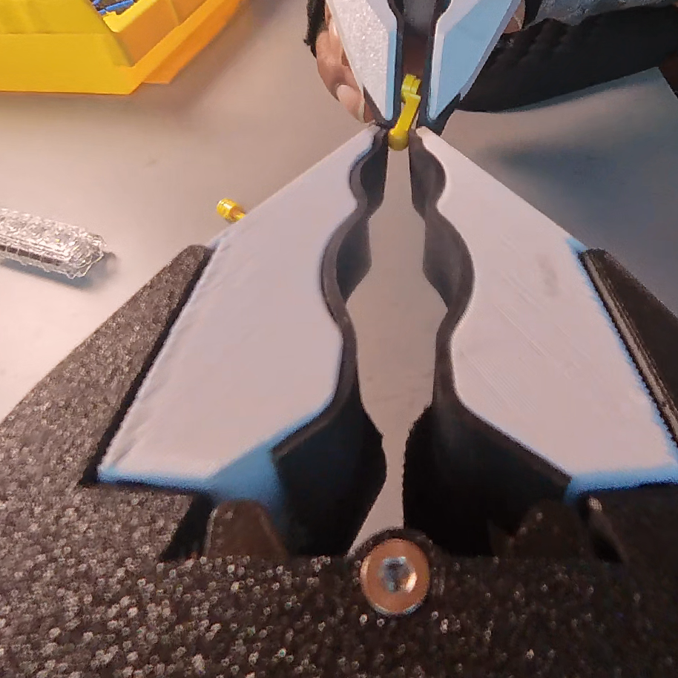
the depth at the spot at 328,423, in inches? 2.9 in
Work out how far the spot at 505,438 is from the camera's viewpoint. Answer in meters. 0.071 m
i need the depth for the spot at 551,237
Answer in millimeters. 95 mm
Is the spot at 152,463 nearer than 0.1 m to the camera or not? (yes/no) yes
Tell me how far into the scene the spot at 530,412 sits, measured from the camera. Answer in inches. 2.9 in
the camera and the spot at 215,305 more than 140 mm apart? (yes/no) no
